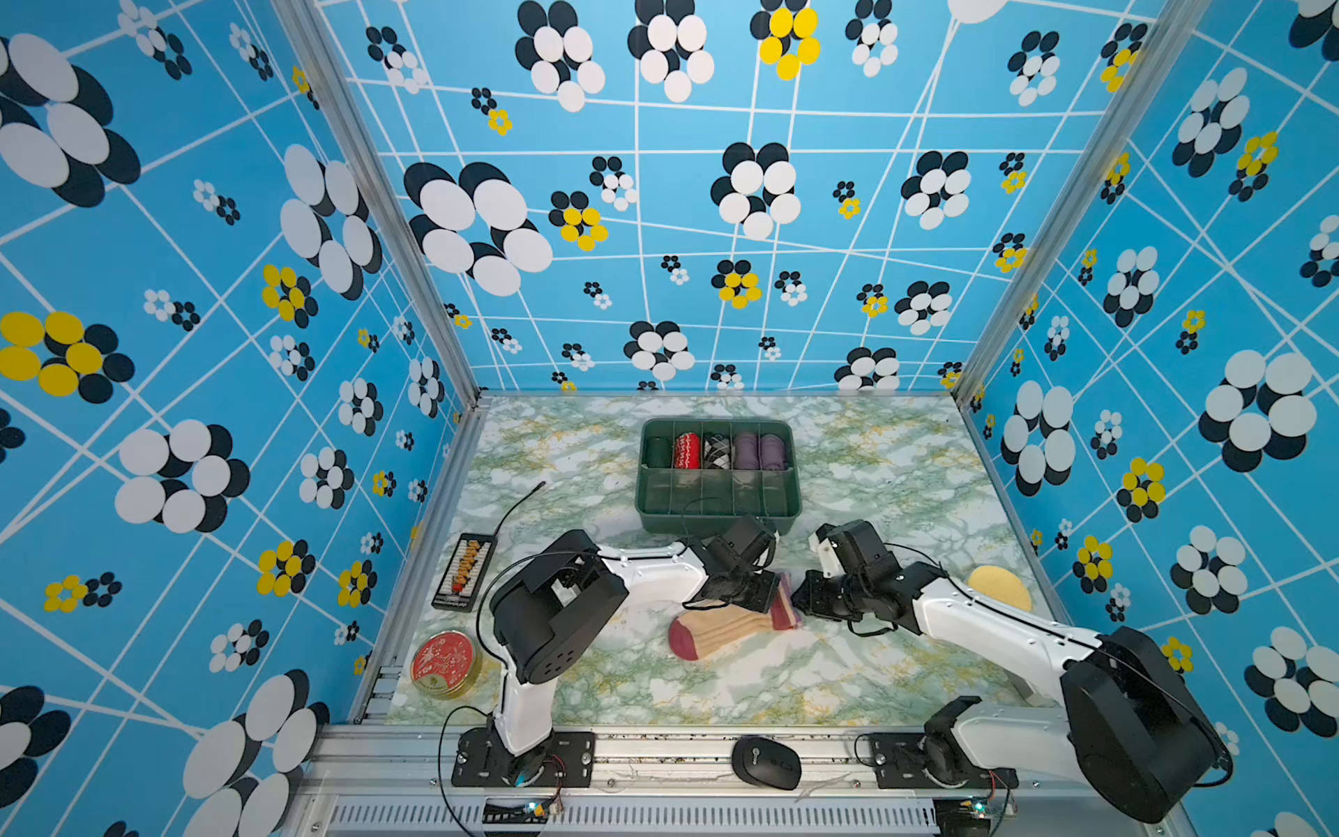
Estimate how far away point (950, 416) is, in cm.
117.8
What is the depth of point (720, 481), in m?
1.058
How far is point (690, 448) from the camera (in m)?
1.048
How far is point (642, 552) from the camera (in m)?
0.595
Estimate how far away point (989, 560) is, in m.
0.960
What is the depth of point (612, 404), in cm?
121.0
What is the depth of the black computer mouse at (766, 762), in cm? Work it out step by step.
True size ≈ 10.0 cm
Edges: (732, 762), (800, 762)
Apparent size = 800 - 732 = 68 px
Focal length ≈ 510 px
Distance = focal length · true size / apparent size = 510 · 10.0 / 68 = 75.0 cm
